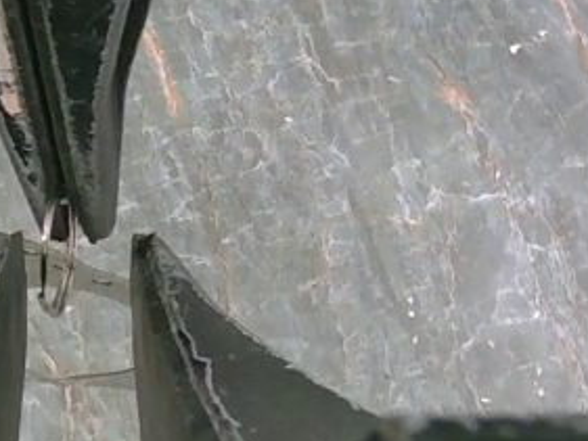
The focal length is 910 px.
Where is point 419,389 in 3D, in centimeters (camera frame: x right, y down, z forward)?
(5.9, 8.5, 48.9)

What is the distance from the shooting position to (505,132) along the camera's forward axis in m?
0.556

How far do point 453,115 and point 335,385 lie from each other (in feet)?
0.572

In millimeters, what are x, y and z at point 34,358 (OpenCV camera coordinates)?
(-124, 67, 423)

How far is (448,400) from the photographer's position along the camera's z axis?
494mm

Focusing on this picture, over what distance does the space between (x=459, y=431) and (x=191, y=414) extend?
47 mm

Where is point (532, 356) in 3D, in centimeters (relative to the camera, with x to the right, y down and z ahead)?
(11.9, 7.0, 51.9)

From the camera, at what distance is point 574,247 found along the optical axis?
54.9 centimetres

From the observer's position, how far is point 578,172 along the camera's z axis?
0.566m

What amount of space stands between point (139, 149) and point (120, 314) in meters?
0.089

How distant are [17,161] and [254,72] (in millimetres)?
372

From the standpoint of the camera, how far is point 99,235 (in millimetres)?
165

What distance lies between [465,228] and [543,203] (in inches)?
2.06

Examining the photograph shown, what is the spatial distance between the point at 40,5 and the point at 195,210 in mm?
357

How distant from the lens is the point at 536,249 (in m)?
0.539

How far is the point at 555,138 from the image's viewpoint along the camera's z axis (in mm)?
567

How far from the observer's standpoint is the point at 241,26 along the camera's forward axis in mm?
517

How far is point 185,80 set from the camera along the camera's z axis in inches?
19.45
